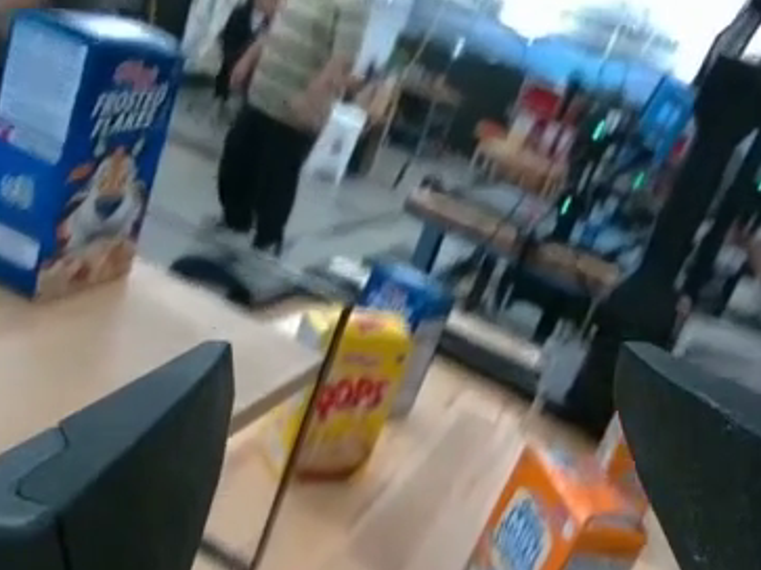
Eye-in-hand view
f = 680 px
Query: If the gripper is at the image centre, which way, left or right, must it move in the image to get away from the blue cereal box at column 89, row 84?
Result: Right
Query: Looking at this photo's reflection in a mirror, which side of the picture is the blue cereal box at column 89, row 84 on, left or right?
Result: Right
